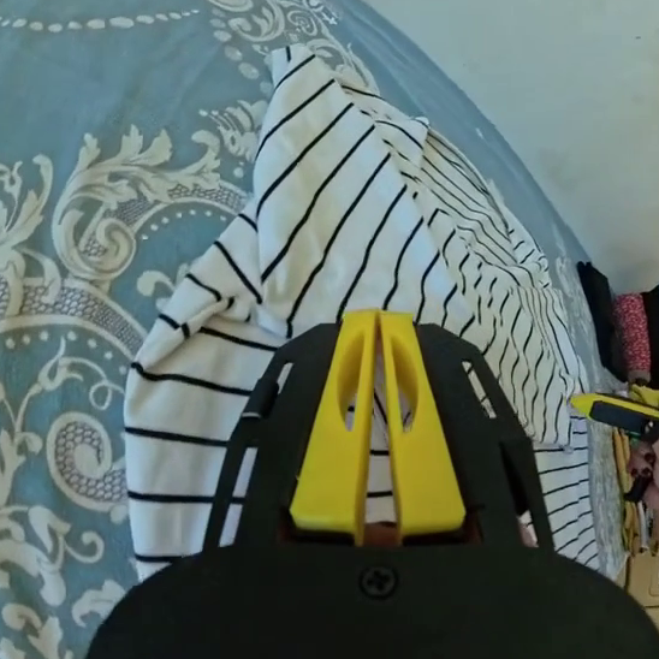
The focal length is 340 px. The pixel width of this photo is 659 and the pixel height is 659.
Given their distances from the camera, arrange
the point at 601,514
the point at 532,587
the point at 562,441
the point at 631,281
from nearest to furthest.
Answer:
the point at 532,587 < the point at 562,441 < the point at 601,514 < the point at 631,281

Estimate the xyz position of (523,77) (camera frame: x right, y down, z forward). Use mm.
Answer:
(418, -573, 544)

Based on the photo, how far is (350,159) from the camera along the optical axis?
241 mm

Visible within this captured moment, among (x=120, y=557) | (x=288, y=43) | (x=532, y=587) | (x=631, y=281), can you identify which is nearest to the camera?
(x=532, y=587)

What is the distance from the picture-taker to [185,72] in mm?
193

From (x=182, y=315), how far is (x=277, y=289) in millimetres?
52

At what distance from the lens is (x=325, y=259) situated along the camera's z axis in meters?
0.207

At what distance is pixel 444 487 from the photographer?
0.065 m

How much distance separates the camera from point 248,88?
0.746 feet

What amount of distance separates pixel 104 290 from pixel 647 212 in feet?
4.648

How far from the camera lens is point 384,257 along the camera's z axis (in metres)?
0.236

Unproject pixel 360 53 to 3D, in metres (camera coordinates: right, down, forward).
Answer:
(0.029, -0.371, 0.362)

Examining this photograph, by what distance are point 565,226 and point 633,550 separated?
0.960 metres

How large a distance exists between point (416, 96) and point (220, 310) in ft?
1.489

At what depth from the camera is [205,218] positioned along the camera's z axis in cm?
18.0

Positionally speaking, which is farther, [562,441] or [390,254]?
[562,441]

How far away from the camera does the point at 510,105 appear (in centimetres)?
61.7

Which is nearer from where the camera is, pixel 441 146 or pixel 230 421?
pixel 230 421

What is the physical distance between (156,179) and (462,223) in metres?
0.341

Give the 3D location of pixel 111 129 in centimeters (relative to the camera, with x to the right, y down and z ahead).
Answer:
(-13.0, -11.2, 15.2)

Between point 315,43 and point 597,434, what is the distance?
79.6cm

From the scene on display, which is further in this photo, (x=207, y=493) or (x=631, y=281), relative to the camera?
(x=631, y=281)

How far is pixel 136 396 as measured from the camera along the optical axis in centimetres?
12.9
